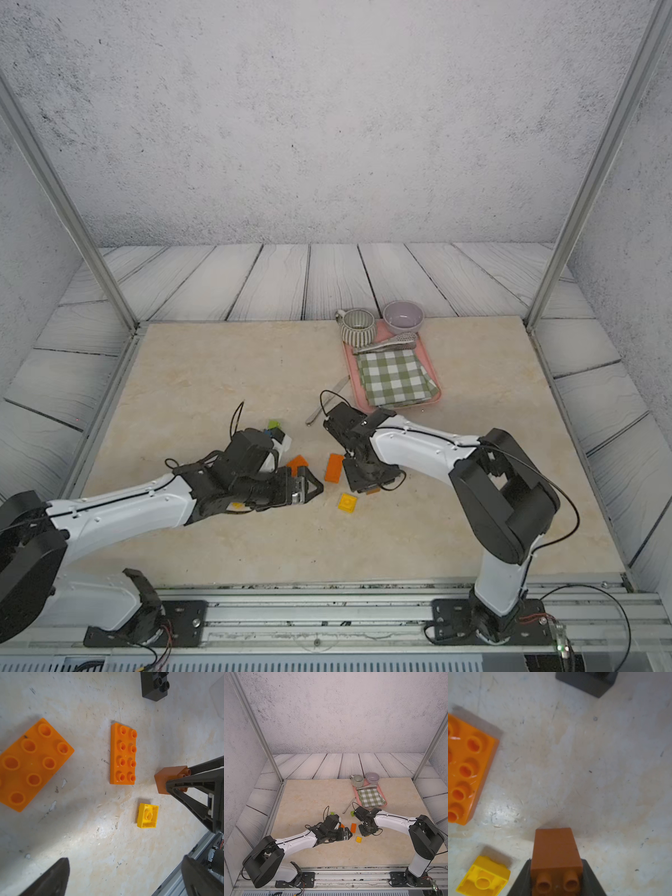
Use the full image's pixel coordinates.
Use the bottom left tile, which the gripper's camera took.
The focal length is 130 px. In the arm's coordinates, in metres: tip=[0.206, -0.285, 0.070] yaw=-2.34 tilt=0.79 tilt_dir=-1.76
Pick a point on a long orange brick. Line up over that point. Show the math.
Long orange brick: at (122, 754)
Spot straight below the gripper: (90, 836)
Error right in the picture ≈ 0.036 m
Error up in the picture ≈ 0.085 m
Picture right, in the arm's axes = (cos(yaw), sin(yaw)) = (cos(-2.34), sin(-2.34)) = (-0.696, -0.718)
Picture up, in the arm's axes = (-sin(yaw), cos(yaw)) = (0.718, -0.696)
Move = error right × picture right + error up × picture up = 0.036 × (-0.696, -0.718) + 0.085 × (0.718, -0.696) = (0.036, -0.085) m
Goal = tip + move = (0.206, -0.285) + (0.036, -0.085) = (0.242, -0.370) m
Distance to move = √(0.036² + (-0.085)²) = 0.092 m
Lined up before the move (within 0.02 m)? 0.092 ≥ 0.02, so no
